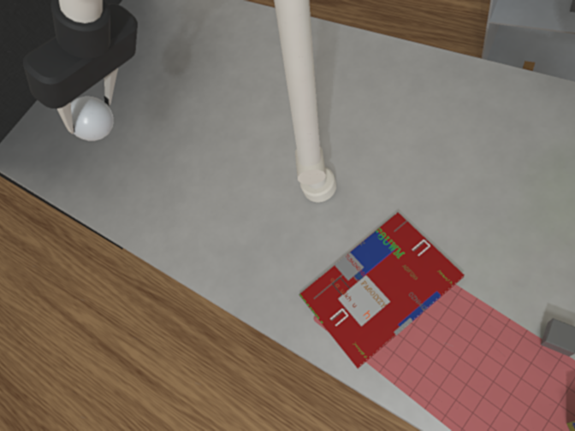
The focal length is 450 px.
* **depth at the block near [561, 337] (centimeters):** 69.0
* **d(the ball near [91, 118], the book near [380, 288]) (centimeters):** 55.3
* **closest to lens, point [344, 338] or the ball near [91, 118]:** ball near [91, 118]
